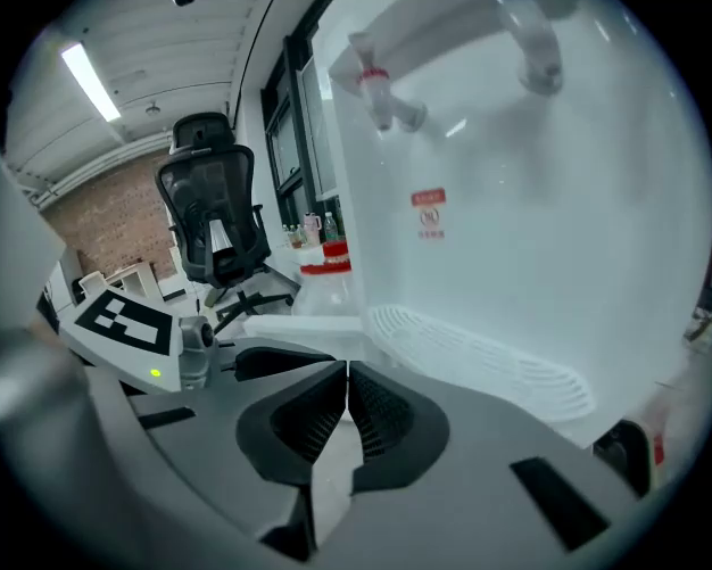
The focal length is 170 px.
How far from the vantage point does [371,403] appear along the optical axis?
3.21 inches

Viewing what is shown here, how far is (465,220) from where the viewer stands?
119 mm

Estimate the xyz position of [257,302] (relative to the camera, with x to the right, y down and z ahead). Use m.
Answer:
(-0.699, 0.124, 1.119)

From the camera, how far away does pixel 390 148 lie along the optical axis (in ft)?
0.469

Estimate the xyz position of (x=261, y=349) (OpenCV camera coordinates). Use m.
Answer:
(-0.087, 0.060, 0.142)

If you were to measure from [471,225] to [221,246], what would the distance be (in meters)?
1.015

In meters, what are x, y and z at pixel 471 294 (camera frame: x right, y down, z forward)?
(0.101, 0.008, 0.135)

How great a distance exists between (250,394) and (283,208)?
2.314 meters

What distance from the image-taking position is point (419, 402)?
62 mm

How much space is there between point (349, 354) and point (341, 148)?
1.101 feet

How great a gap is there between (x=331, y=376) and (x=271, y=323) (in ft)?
1.012

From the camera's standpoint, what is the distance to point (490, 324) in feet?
0.415

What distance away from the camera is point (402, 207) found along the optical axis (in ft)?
0.532

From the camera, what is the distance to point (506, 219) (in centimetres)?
9.4

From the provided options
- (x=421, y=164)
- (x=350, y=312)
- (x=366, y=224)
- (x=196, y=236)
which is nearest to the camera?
(x=421, y=164)

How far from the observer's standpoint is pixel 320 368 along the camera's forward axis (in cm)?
9.2

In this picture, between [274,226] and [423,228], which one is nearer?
[423,228]

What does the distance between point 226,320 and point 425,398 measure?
1.242 meters

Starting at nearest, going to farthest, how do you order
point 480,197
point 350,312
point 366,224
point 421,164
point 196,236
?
point 480,197
point 421,164
point 366,224
point 350,312
point 196,236

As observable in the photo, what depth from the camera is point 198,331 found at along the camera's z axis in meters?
0.098

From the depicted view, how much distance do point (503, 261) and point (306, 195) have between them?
1494 mm

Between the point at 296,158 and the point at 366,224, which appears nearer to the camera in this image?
the point at 366,224

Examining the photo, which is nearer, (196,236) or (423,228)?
(423,228)
